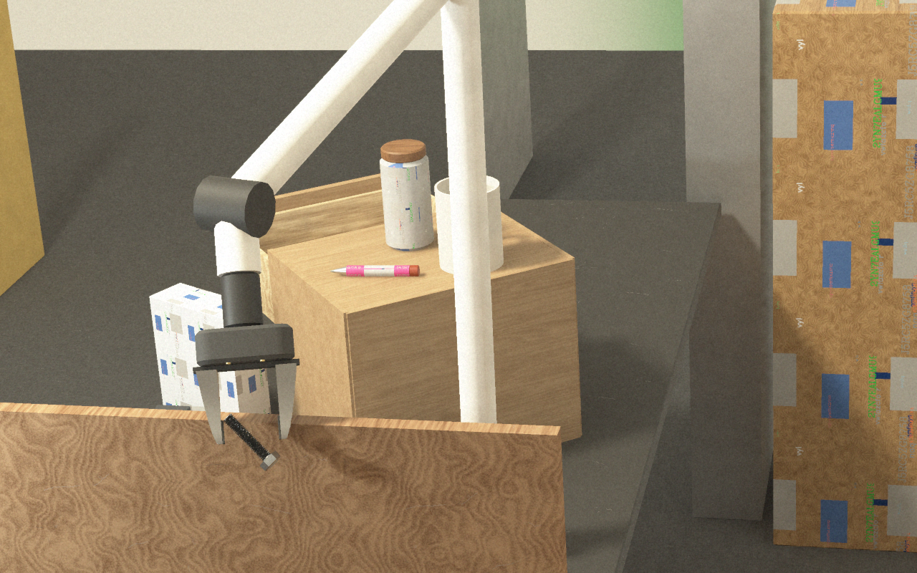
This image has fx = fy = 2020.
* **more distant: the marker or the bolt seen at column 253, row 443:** marker
